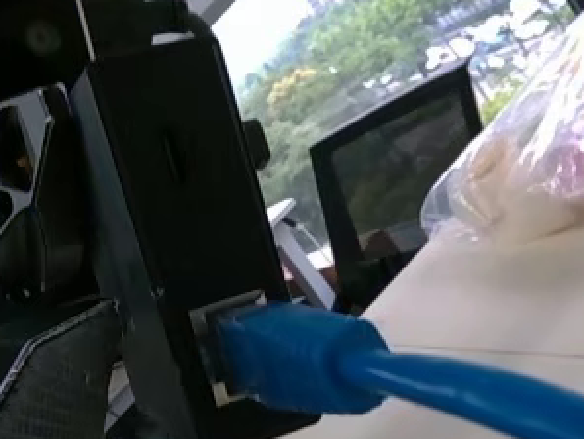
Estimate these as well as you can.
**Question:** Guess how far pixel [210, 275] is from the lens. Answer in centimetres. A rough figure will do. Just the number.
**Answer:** 12

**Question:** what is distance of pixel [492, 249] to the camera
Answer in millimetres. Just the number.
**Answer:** 604

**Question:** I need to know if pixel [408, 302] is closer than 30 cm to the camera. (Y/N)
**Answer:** N.

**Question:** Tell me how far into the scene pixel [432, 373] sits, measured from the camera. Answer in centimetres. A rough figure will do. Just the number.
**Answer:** 8

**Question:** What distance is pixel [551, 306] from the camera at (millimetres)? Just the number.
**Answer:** 465

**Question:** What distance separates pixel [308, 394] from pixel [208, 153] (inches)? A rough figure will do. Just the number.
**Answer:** 2

